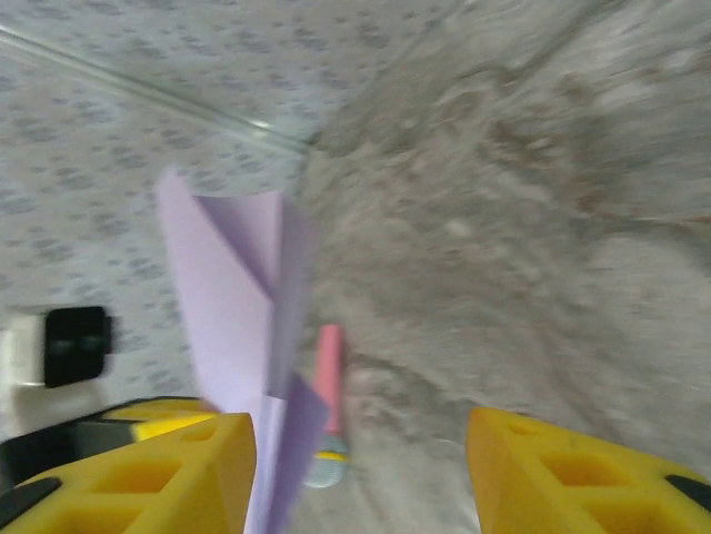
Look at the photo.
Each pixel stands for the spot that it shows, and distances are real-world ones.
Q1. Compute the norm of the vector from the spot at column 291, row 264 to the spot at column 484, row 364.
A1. roughly 180 millimeters

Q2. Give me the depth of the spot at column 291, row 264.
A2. roughly 220 millimeters

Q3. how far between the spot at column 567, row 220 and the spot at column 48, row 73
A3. roughly 771 millimeters

